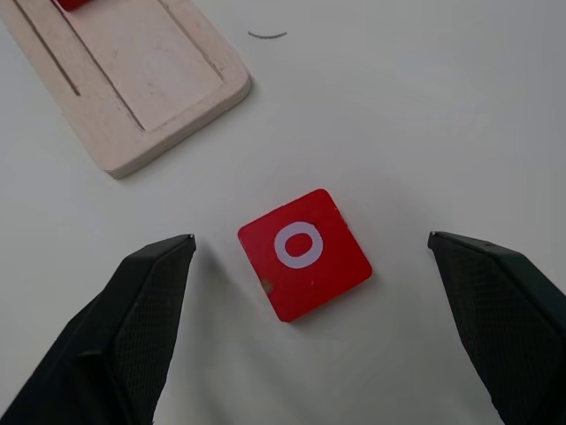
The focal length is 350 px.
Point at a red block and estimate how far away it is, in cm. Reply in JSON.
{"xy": [307, 258], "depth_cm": 9.9}
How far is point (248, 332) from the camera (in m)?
0.11
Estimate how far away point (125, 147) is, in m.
0.12
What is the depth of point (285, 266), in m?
0.10
